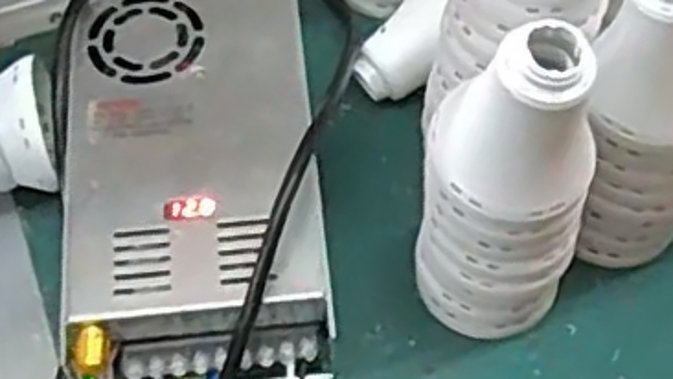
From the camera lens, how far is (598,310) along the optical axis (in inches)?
19.50

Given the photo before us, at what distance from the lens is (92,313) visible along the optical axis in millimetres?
445

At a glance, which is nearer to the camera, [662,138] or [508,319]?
[662,138]

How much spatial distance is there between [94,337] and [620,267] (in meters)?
0.248

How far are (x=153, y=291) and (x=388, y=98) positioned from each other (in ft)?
0.572

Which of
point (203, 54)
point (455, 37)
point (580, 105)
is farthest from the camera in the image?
point (203, 54)

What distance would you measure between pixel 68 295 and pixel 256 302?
8.1 centimetres

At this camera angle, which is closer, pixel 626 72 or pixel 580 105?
pixel 580 105

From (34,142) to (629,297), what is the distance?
11.44 inches

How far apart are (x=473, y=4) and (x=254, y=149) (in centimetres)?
12.1

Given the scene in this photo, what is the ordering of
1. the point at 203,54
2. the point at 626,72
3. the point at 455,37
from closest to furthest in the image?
the point at 626,72
the point at 455,37
the point at 203,54

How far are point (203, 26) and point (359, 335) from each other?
0.174m

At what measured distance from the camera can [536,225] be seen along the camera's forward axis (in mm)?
410

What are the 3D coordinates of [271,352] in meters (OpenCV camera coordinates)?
(-0.029, 0.072, 0.466)

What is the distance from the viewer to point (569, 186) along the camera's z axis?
1.309 ft

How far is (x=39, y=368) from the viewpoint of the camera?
481 mm

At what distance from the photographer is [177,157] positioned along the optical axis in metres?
0.487

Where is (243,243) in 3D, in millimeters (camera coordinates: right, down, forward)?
(-41, 24, 465)

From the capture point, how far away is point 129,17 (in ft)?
1.747

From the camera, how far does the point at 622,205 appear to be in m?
0.468

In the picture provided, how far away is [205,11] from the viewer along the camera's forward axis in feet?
1.757

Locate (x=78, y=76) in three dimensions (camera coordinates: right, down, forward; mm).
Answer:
(-127, -56, 517)

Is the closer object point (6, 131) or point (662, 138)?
point (662, 138)
